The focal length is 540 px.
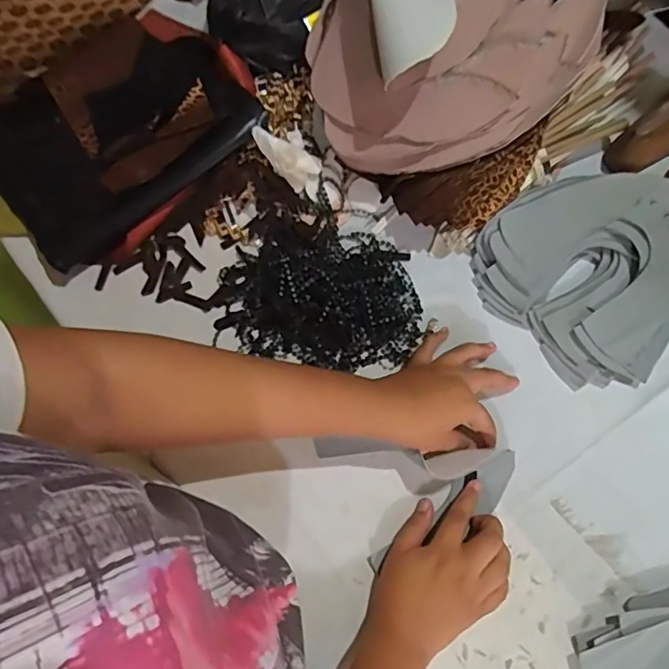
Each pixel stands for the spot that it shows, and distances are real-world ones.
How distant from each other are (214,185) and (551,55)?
1.034ft

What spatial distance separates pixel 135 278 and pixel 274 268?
0.140m

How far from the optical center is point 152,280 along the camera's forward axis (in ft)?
1.739

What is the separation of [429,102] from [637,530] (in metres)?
0.406

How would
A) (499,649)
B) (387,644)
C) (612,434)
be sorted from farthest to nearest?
(612,434) > (499,649) > (387,644)

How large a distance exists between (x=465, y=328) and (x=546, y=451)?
5.24 inches

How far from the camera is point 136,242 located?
533 millimetres

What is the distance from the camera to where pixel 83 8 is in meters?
0.601

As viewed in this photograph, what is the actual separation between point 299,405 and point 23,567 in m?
0.229

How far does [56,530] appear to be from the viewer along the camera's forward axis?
18.1 cm

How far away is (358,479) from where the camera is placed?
1.536ft

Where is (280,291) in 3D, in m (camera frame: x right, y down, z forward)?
(-0.049, -0.038, 0.502)

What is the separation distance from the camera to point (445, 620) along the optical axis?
39.3 cm

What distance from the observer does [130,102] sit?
60.3 centimetres

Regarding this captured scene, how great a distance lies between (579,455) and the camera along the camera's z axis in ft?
1.538

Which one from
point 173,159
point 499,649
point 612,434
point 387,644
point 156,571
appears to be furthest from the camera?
point 173,159

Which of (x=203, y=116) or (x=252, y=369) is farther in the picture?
(x=203, y=116)

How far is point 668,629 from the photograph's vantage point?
402mm

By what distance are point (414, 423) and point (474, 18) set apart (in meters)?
0.329

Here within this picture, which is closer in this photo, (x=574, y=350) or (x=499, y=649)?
(x=499, y=649)

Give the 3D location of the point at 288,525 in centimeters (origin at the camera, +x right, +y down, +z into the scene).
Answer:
(-3.9, 16.6, 45.4)

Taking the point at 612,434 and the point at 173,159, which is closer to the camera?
the point at 612,434

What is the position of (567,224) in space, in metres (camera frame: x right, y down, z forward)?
(0.219, -0.102, 0.513)
